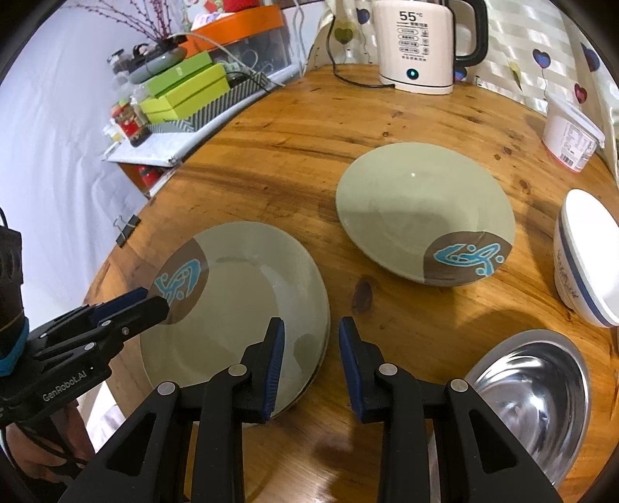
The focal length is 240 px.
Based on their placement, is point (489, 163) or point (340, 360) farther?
point (489, 163)

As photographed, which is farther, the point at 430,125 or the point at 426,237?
the point at 430,125

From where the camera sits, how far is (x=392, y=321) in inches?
5.68

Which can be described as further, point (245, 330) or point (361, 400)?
point (245, 330)

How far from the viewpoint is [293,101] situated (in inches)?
13.47

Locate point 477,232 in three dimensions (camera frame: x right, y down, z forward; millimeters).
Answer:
(128, -23, 147)

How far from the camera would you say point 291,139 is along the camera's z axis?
0.273 m

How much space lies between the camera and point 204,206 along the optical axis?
245 millimetres

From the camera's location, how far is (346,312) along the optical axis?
155 millimetres

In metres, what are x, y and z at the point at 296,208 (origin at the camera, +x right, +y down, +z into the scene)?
(-0.011, -0.049, 0.209)

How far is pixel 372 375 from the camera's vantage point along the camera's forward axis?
0.251 feet

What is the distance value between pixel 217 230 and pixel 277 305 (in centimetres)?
8.6

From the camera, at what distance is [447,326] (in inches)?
5.25

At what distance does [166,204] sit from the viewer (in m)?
0.271

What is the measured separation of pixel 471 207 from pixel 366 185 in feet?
0.303

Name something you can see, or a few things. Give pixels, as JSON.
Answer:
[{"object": "white bowl", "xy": [588, 255]}, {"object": "steel bowl", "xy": [534, 395]}, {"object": "kettle", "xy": [421, 43]}]

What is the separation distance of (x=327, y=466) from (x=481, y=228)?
0.199 metres

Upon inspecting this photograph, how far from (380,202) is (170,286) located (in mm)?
184
